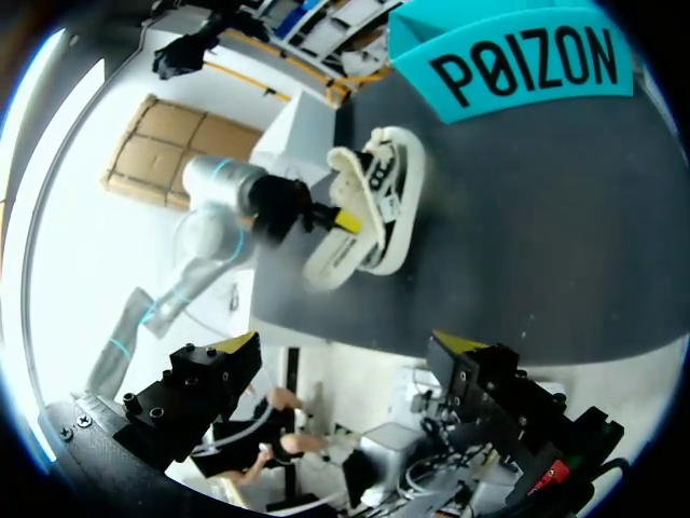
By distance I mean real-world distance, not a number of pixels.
Straight-line distance, point [466, 259] to point [271, 169]: 50 centimetres.
Of point [466, 259] and point [271, 169], the one with the larger depth is point [271, 169].
Out of point [236, 307] and point [391, 350], the one further from the camera is point [236, 307].
The depth of point [415, 340] is 29 centimetres.
Going straight from point [391, 350] to point [415, 340] covers 4 centimetres.
